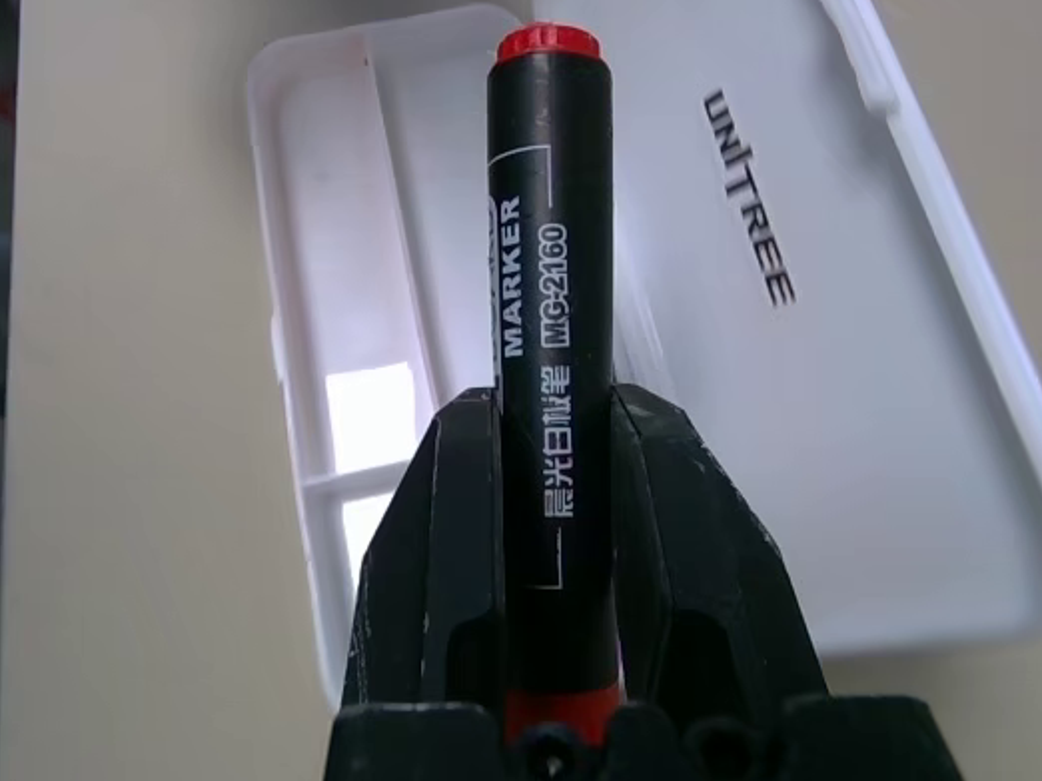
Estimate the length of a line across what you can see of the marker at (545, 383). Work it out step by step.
True size ≈ 1.6 cm
Endpoints: (496, 384), (610, 382)
Size in pixels = √((610 − 496)² + (384 − 382)²) = 114 px
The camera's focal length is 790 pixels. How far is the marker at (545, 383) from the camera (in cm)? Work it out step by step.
Distance from the camera = focal length × true size / size in pixels = 790 × 1.6 / 114 = 11.1 cm
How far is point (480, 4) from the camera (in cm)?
24.9
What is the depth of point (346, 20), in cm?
25.3
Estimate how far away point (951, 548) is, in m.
0.129
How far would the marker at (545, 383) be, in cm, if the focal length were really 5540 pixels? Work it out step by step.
Distance from the camera = focal length × true size / size in pixels = 5540 × 1.6 / 114 = 77.8 cm
